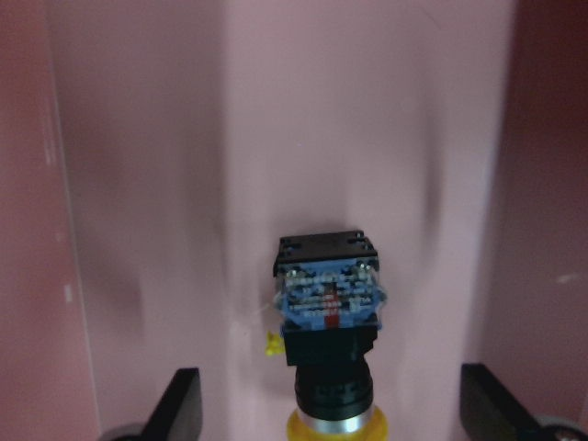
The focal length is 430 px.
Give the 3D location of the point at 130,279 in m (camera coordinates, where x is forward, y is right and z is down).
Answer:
(0.163, -0.063, 0.022)

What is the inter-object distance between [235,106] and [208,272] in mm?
63

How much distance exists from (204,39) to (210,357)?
12.2cm

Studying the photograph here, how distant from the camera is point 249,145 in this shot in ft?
0.497

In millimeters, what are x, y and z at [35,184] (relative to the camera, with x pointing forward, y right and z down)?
(139, -85, -12)

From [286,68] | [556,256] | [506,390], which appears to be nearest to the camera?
[506,390]

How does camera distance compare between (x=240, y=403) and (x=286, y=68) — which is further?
(x=240, y=403)

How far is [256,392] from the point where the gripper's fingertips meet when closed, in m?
0.039

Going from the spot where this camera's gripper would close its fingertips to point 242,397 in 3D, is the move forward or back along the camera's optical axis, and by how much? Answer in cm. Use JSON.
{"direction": "forward", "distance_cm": 2.2}

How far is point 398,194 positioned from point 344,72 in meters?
0.048

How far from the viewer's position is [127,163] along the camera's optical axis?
0.150 metres

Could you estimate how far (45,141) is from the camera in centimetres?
14.3

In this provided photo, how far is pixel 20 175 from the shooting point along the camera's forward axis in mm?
132

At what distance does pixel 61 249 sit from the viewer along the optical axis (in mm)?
154

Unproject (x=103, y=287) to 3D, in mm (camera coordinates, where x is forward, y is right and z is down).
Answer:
(164, -74, 25)

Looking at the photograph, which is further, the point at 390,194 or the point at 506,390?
the point at 390,194

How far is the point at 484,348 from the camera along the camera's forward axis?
17.9 cm

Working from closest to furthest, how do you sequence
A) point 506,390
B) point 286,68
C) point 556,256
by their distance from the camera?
point 506,390 < point 286,68 < point 556,256

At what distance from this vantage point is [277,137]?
0.496ft

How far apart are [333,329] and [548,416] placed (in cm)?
12.4

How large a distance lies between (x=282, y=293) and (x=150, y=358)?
7.3 centimetres

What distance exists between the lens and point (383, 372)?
0.181 m

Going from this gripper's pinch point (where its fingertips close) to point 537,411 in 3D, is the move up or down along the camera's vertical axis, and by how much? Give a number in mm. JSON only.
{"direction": "down", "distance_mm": 27}

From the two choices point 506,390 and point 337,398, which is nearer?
point 506,390

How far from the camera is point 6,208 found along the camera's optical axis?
126 millimetres

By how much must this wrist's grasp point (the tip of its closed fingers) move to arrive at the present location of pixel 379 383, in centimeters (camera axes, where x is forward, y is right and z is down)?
(2.3, 2.4, 1.2)
